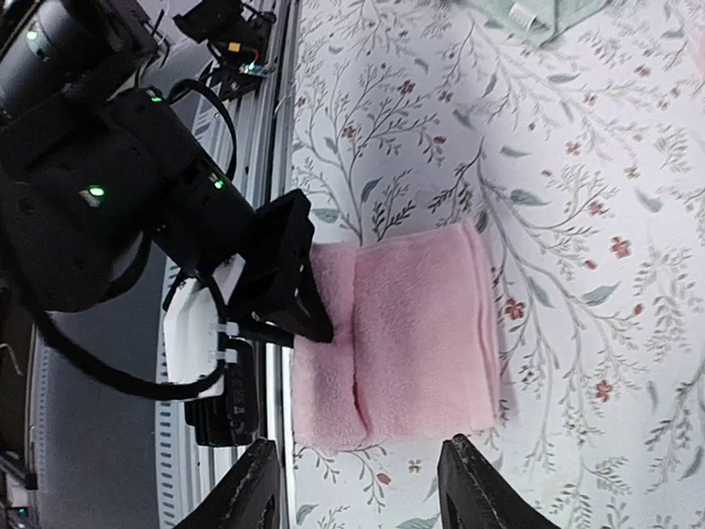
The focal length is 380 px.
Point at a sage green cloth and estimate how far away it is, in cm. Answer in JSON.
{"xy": [554, 15], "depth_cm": 30.4}
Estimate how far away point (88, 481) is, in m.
0.356
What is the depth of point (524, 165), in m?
0.280
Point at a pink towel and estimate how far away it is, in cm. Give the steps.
Location: (408, 369)
Edge pixels: (295, 347), (496, 324)
Size in the image = sqrt((496 - 295)**2 + (347 - 324)**2) = 202 px
Physical size ~ 14.2 cm
Depth = focal length * physical size / size in the image = 380 * 14.2 / 202 = 26.7 cm
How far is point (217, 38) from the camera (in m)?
0.434
